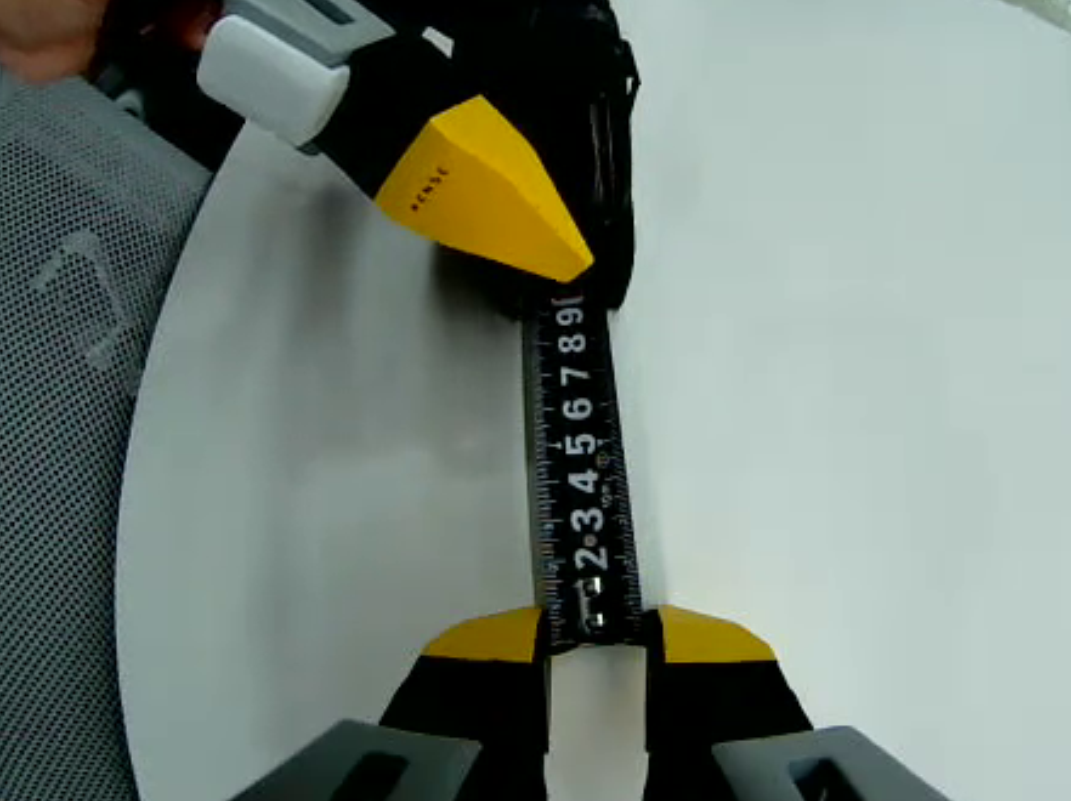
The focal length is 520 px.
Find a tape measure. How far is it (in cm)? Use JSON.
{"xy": [581, 513], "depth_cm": 11.5}
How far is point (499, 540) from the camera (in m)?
0.134
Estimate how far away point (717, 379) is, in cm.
14.9
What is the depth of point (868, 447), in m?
0.138
